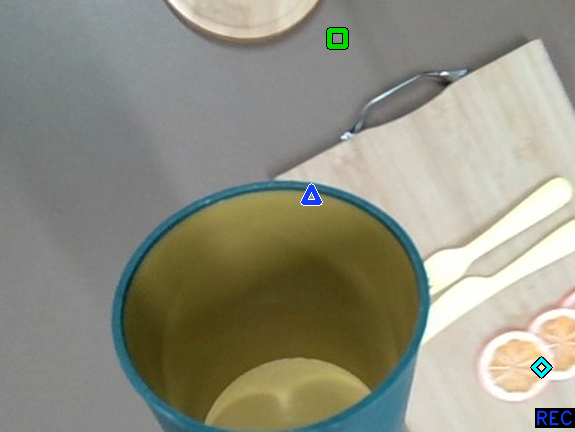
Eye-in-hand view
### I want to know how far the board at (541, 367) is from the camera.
0.491 m

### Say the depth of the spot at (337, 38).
0.507 m

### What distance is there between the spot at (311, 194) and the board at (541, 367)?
0.389 m

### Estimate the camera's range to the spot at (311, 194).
0.181 m

